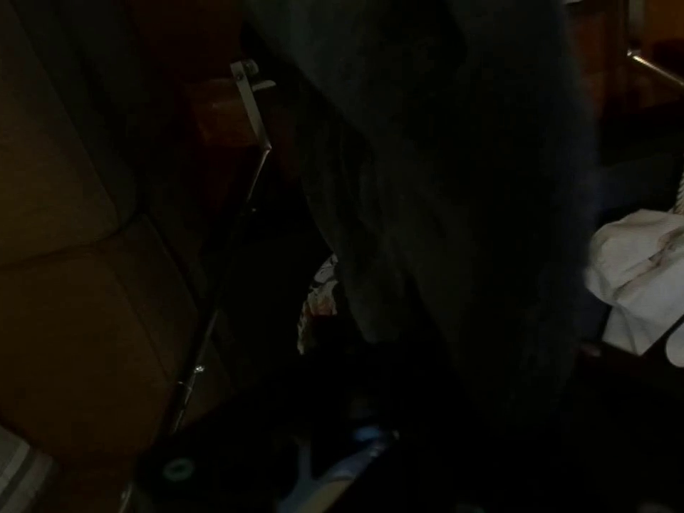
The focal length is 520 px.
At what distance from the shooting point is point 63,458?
1.07m

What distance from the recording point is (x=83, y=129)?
726 mm

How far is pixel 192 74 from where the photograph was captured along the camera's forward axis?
3.618ft

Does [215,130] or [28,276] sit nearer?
[28,276]

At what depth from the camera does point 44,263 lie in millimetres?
784

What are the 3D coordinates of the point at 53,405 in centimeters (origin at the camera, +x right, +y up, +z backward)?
(-53.9, -27.8, -97.0)

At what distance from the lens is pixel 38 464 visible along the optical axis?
1053 millimetres

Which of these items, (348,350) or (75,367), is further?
(75,367)

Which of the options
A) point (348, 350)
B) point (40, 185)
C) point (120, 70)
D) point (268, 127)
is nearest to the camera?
point (348, 350)

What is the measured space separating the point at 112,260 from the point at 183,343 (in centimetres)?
20.0

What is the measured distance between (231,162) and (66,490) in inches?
29.94

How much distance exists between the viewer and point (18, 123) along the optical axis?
66.3cm

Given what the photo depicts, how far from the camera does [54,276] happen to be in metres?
0.80

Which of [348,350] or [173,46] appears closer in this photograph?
[348,350]

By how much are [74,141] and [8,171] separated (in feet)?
0.30

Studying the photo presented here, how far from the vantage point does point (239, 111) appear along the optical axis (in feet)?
3.72

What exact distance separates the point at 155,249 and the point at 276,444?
847mm

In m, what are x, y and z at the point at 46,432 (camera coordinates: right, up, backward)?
(-0.579, -0.345, -1.019)

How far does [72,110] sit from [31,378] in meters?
0.51

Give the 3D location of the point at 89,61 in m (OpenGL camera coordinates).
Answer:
(-0.388, 0.300, -0.801)

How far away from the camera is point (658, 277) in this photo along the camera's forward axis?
71.7cm

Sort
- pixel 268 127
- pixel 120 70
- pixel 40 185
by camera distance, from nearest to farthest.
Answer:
pixel 40 185 → pixel 120 70 → pixel 268 127

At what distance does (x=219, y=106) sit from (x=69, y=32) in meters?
0.39
